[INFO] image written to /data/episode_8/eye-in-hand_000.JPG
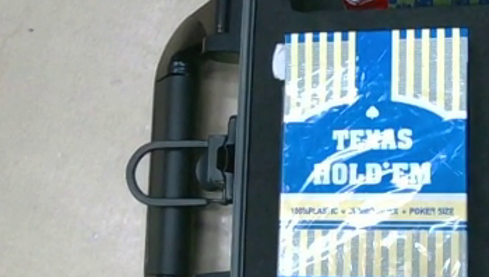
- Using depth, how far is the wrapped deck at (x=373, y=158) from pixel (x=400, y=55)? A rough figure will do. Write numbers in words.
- Thirty-eight millimetres
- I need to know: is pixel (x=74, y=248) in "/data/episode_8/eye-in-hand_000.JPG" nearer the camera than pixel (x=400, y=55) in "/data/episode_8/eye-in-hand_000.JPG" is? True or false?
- False
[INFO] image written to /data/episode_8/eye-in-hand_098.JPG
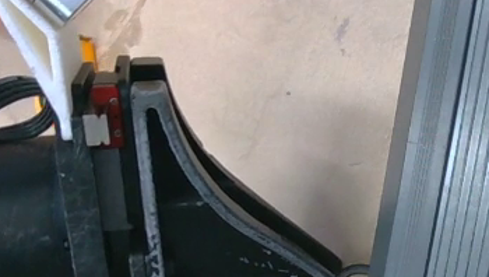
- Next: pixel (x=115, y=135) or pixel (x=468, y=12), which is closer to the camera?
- Pixel (x=468, y=12)
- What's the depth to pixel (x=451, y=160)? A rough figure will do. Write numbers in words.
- One hundred twenty-seven millimetres
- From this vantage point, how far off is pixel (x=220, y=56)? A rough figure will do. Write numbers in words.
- Three hundred fifty-five millimetres
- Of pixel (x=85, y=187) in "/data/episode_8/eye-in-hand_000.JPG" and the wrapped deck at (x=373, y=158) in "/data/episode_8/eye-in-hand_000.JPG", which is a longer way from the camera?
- Pixel (x=85, y=187) in "/data/episode_8/eye-in-hand_000.JPG"
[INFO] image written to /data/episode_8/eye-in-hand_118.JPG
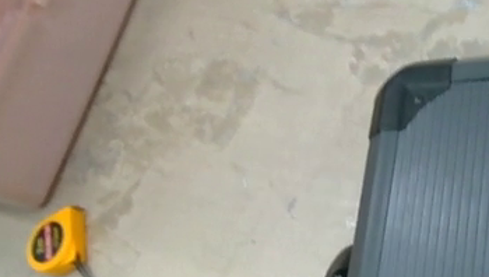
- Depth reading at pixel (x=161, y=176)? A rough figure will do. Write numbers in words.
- Five hundred seventy-four millimetres
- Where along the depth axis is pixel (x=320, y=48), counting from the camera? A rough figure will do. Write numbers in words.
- Five hundred thirty-six millimetres
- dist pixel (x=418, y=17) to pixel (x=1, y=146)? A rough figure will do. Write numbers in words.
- Three hundred eighty-five millimetres
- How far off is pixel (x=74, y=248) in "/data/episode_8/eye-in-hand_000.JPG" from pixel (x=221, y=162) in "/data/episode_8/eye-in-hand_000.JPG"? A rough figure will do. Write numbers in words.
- One hundred ten millimetres
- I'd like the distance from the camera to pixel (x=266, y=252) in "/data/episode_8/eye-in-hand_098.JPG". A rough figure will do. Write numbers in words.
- Two hundred twenty-one millimetres
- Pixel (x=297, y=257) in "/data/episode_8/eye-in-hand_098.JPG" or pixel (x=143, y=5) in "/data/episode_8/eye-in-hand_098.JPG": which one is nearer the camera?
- Pixel (x=297, y=257) in "/data/episode_8/eye-in-hand_098.JPG"
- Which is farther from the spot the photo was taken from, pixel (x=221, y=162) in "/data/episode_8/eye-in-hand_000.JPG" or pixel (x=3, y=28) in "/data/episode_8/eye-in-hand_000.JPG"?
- Pixel (x=3, y=28) in "/data/episode_8/eye-in-hand_000.JPG"
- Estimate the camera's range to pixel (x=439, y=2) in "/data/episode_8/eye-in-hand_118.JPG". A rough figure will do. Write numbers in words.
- Four hundred eighty-nine millimetres
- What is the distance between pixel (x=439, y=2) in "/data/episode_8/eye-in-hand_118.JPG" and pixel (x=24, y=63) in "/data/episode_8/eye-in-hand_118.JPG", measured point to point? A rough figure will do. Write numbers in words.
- Three hundred seventy-two millimetres
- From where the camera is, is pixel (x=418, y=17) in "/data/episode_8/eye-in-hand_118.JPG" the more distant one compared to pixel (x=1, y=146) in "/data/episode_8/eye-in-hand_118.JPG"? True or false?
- False
